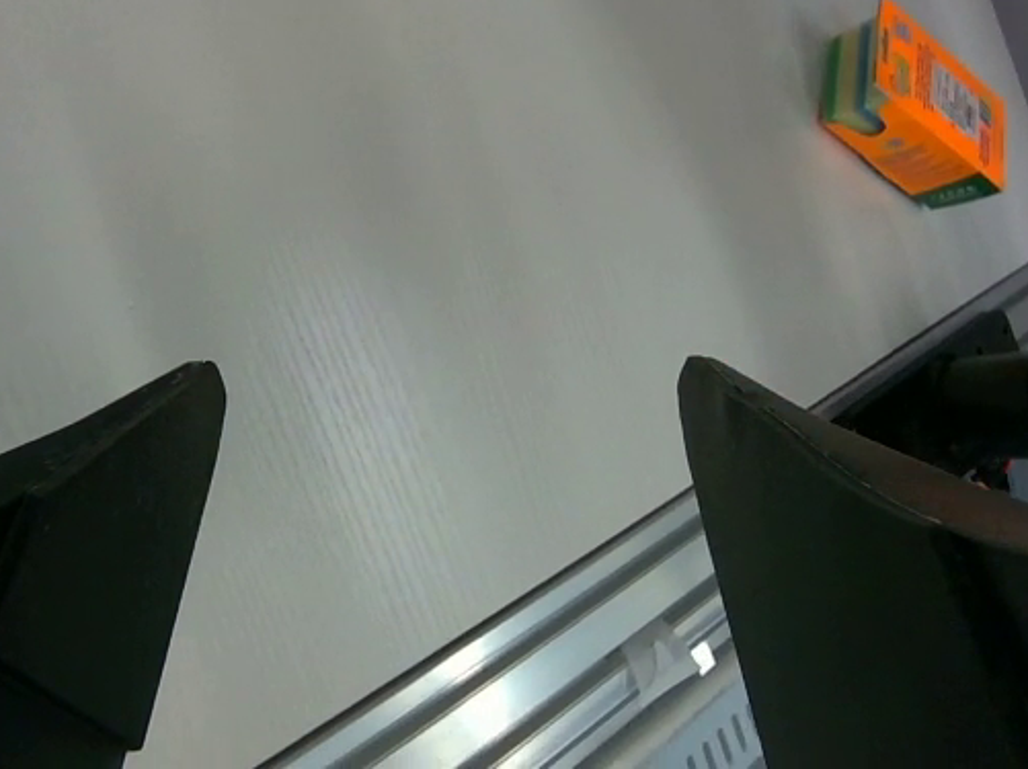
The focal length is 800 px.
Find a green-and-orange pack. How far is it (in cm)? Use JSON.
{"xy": [905, 103], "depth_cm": 45.8}
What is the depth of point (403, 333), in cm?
33.0
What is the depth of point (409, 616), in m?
0.311
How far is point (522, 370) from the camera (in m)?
0.355
